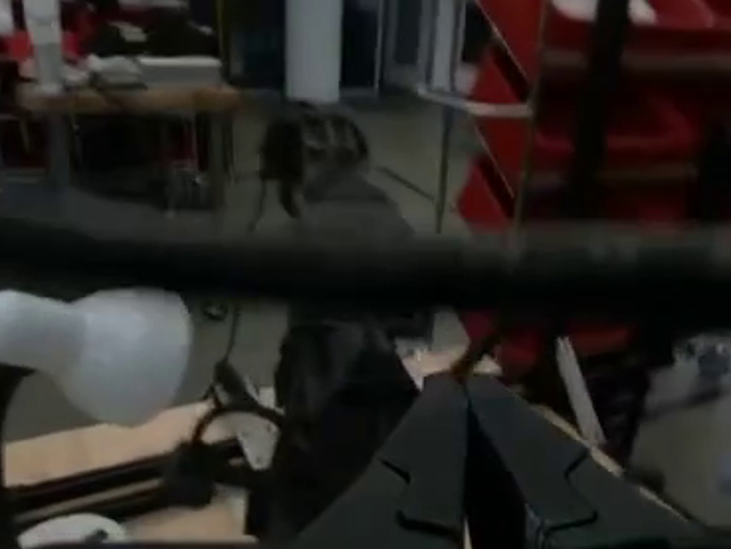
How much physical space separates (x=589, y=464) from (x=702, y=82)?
2209mm

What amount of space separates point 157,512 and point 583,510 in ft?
2.443

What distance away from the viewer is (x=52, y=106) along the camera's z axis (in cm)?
228.9

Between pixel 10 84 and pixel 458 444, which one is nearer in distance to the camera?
pixel 458 444

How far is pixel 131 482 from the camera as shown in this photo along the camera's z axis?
2.437 feet

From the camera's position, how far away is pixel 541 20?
5.367 feet

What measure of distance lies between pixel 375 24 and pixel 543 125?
426.3cm

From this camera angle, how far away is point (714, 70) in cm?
186.9

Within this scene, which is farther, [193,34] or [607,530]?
[193,34]

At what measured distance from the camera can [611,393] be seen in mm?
986

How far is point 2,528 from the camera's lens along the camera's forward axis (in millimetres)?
538

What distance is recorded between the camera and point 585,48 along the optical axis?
1.672 metres

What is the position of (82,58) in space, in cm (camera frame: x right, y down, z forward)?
(-112.0, -85.5, 260.2)

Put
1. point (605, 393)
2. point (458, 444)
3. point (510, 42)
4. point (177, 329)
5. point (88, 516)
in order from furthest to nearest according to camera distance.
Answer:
point (510, 42) > point (605, 393) > point (88, 516) > point (177, 329) > point (458, 444)

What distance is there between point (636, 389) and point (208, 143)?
10.180 feet

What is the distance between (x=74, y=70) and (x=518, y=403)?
2.685 metres

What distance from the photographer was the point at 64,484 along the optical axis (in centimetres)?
73.0

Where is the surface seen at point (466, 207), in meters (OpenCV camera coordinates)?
(0.339, -0.224, 2.140)

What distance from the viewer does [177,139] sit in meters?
3.648

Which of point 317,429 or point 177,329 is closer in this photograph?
point 317,429

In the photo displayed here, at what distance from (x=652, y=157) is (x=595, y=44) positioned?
1.309 metres

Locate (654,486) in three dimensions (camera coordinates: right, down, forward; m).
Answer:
(0.364, 0.267, 0.782)

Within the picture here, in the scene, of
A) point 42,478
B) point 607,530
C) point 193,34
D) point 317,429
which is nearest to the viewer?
point 607,530
